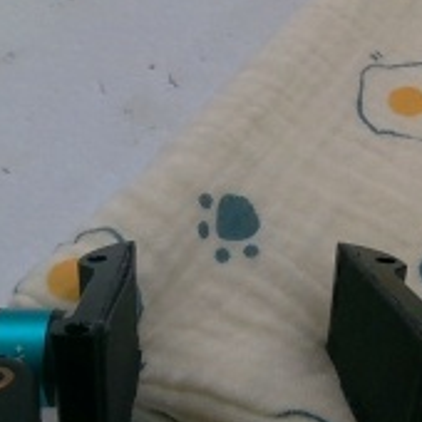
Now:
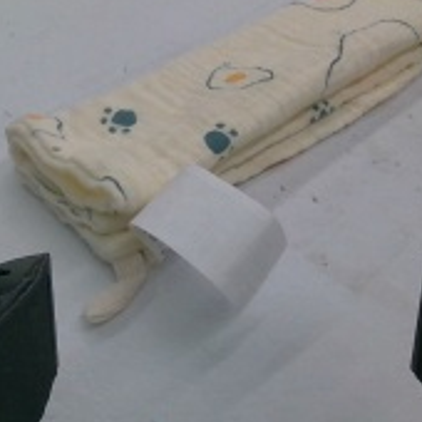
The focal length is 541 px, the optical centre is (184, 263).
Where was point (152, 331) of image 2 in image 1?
hidden
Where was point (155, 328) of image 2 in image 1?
hidden
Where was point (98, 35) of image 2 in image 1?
out of view
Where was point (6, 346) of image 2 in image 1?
on the gripper
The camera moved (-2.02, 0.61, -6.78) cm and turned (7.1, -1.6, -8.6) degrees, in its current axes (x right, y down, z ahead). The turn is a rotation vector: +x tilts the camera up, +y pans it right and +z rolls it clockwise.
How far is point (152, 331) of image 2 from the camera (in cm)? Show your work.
Same point in image 1: hidden, so can't triangulate
Depth ≈ 18.3 cm
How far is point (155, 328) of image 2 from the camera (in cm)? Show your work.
Same point in image 1: hidden, so can't triangulate
Depth ≈ 18.3 cm
